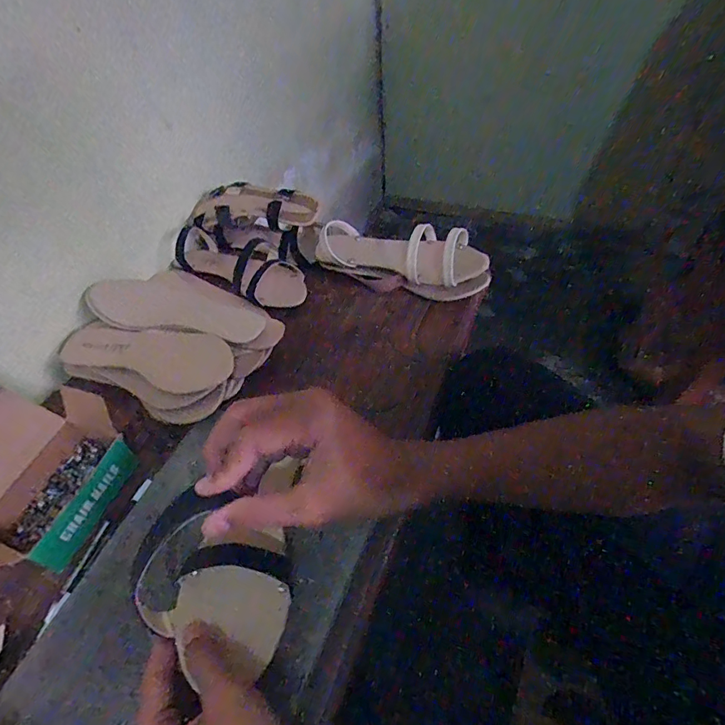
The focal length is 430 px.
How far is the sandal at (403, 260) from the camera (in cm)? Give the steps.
Edge pixels: (315, 249), (489, 268)
True size ≈ 23.0 cm
Size in the image = √((489 - 315)² + (268 - 249)²) = 175 px
Depth = focal length · true size / size in the image = 430 · 23.0 / 175 = 56.5 cm
